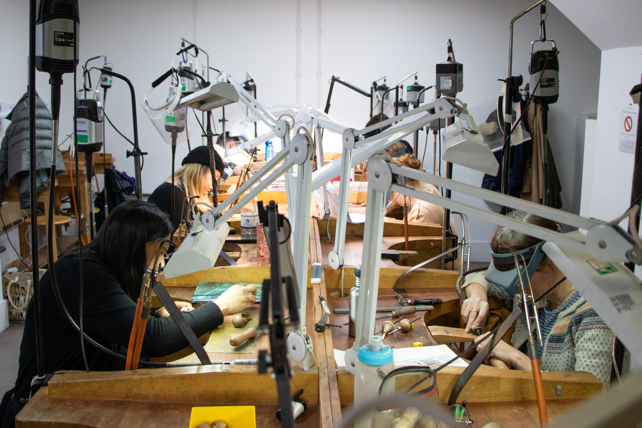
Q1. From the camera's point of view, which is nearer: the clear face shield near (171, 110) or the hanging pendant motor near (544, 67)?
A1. hanging pendant motor

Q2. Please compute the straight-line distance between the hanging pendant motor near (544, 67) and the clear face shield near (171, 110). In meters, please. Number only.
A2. 1.25

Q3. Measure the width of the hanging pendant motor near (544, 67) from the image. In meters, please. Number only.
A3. 0.09

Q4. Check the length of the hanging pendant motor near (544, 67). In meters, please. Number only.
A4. 0.30

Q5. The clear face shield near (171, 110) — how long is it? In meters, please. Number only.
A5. 0.30

